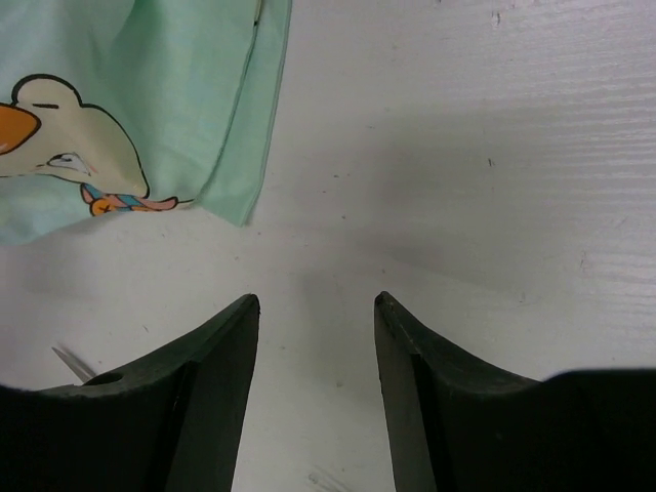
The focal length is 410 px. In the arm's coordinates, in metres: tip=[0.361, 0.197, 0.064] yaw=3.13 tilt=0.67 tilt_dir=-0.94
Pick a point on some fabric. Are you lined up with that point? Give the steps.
Fabric: pixel (137, 103)
Going straight down, the gripper lands at: (348, 270)
Error right in the picture ≈ -0.098 m
Error up in the picture ≈ 0.070 m
Picture right, in the arm's axes = (cos(yaw), sin(yaw)) = (cos(3.13), sin(3.13)) = (-1.000, 0.012)
Picture up, in the arm's axes = (-sin(yaw), cos(yaw)) = (-0.012, -1.000)
Move = error right * picture right + error up * picture up = -0.098 * (-1.000, 0.012) + 0.070 * (-0.012, -1.000) = (0.097, -0.071) m
New position = tip + move = (0.361, 0.197) + (0.097, -0.071) = (0.458, 0.126) m
Distance to move = sqrt(0.097^2 + (-0.071)^2) = 0.120 m
Lined up (within 0.02 m)? 0.120 >= 0.02, so no
